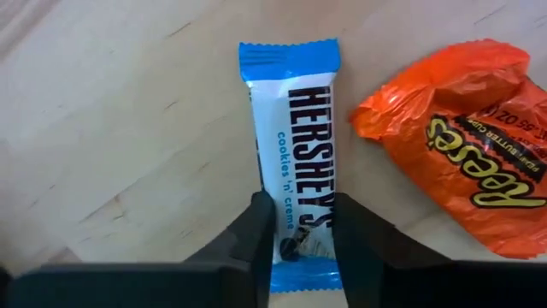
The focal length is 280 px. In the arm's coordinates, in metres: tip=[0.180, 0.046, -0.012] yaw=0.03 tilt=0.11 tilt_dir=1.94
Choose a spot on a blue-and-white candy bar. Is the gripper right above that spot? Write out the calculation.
Blue-and-white candy bar: at (295, 145)
Going straight down, the gripper lands at: (301, 204)
Offset right in the picture ≈ -0.003 m
Offset up in the picture ≈ 0.026 m
Picture right, in the arm's axes = (cos(yaw), sin(yaw)) = (cos(0.03), sin(0.03)) = (1.000, 0.030)
Picture up, in the arm's axes = (-sin(yaw), cos(yaw)) = (-0.030, 1.000)
Move = offset right × picture right + offset up × picture up = -0.003 × (1.000, 0.030) + 0.026 × (-0.030, 1.000) = (-0.004, 0.026) m
New position = tip + move = (0.180, 0.046) + (-0.004, 0.026) = (0.176, 0.072) m
Length of the move = √((-0.004)² + 0.026²) = 0.026 m
Lined up (within 0.02 m)? 0.026 ≥ 0.02, so no
